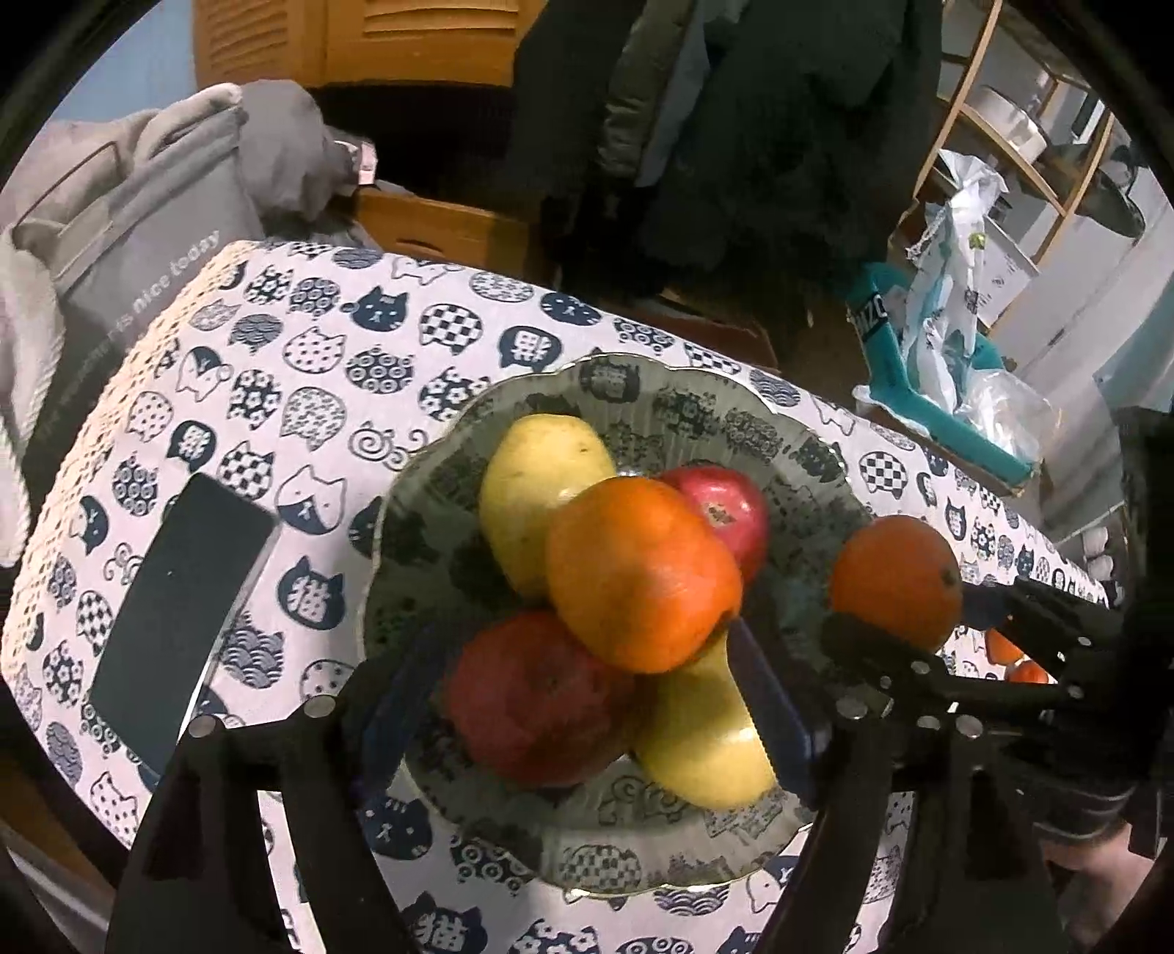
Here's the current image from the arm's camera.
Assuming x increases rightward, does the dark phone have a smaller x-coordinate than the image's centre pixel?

yes

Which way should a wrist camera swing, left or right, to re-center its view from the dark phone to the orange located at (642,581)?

right

